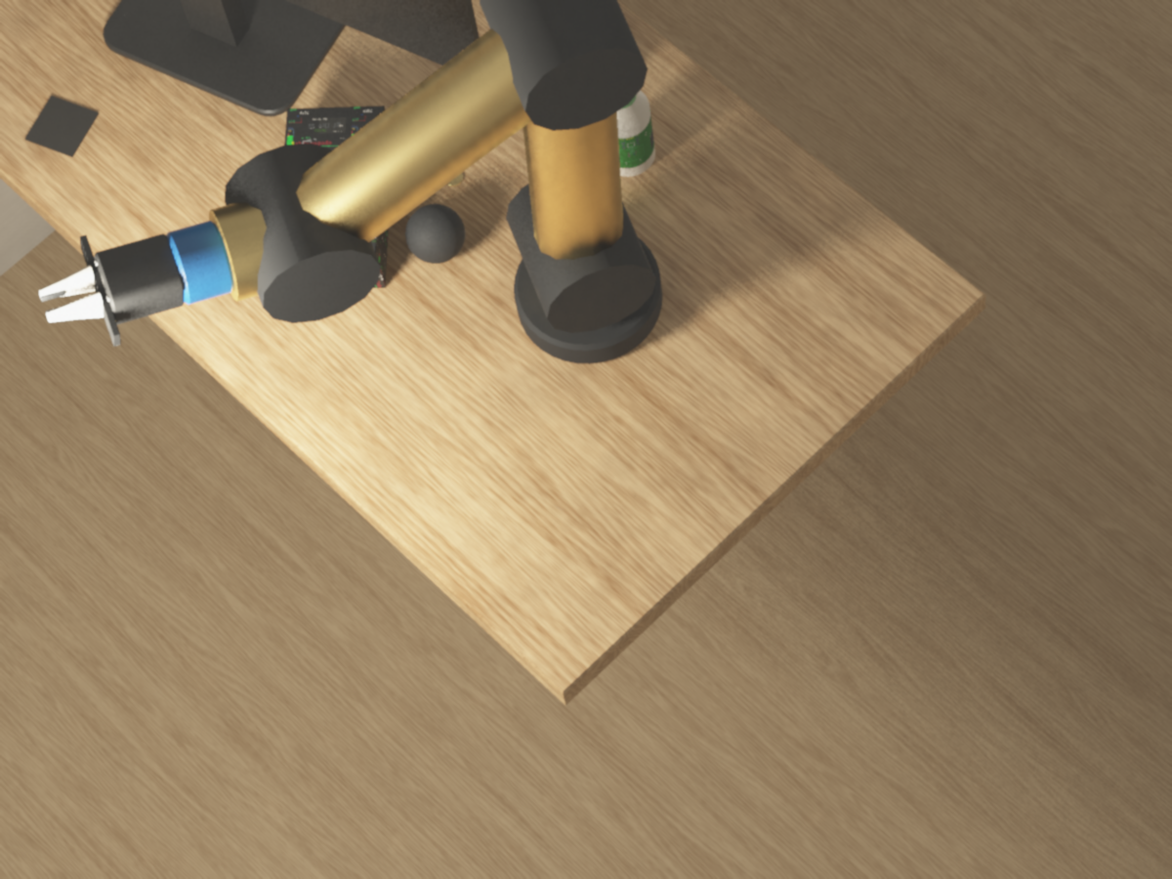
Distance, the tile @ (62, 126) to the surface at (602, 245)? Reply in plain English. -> The distance separating the tile @ (62, 126) and the surface at (602, 245) is roughly 0.62 m.
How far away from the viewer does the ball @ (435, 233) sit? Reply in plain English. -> The distance between the lens and the ball @ (435, 233) is 2.84 m.
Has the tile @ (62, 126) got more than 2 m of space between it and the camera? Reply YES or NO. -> YES
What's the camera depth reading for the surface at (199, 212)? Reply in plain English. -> Relative to the camera, the surface at (199, 212) sits at a depth of 2.94 m.
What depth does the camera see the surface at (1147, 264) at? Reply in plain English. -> The surface at (1147, 264) is at a depth of 3.69 m.
